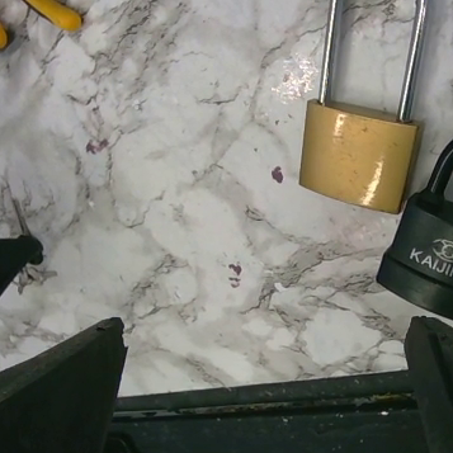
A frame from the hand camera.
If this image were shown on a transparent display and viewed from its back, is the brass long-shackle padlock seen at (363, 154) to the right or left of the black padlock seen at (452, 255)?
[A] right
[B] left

A

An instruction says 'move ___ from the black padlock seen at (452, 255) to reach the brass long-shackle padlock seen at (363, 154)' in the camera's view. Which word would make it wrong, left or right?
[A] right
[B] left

A

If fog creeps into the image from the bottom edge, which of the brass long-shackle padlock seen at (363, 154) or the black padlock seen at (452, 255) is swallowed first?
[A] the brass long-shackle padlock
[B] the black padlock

B

